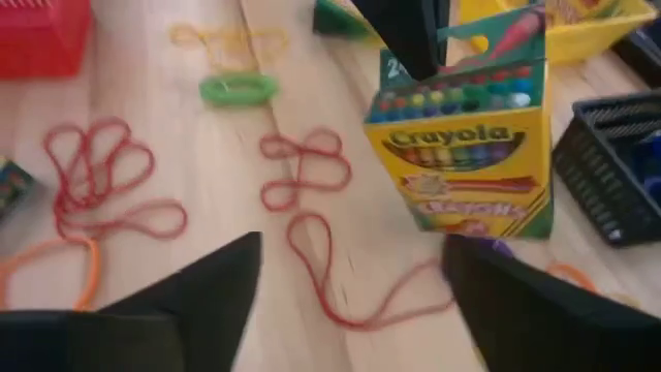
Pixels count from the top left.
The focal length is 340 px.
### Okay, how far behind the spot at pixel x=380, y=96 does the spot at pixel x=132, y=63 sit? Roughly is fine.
13 centimeters

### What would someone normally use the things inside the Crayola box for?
Drawing and coloring

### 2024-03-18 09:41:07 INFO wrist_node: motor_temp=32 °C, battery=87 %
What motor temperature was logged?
32 °C

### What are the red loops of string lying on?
The red loops of string are lying on a light wooden surface.

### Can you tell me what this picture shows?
A dark gripper is reaching over a wooden surface with a Crayola crayon box, loops of red string, colored bands and some baskets.

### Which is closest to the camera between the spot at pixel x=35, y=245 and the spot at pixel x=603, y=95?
the spot at pixel x=35, y=245

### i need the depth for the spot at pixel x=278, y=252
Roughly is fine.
22 centimeters

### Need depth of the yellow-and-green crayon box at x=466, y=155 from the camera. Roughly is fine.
15 centimeters

